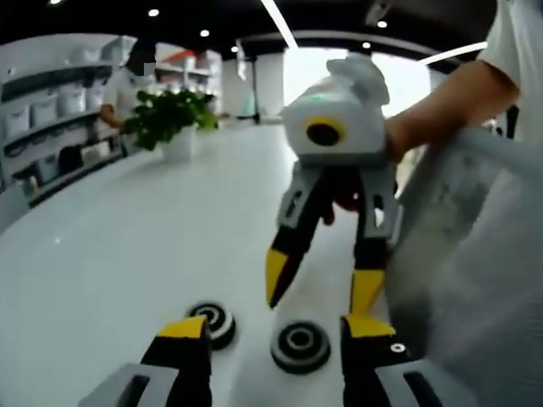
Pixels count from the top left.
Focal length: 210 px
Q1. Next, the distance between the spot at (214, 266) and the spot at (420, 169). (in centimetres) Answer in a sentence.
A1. They're about 28.1 cm apart.

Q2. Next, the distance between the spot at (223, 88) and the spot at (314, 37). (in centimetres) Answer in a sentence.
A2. They're about 251.8 cm apart.

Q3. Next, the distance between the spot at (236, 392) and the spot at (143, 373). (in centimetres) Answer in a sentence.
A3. They're about 9.5 cm apart.

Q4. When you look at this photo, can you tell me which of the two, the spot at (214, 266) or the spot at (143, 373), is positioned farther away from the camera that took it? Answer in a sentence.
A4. The spot at (214, 266) is the farther one.

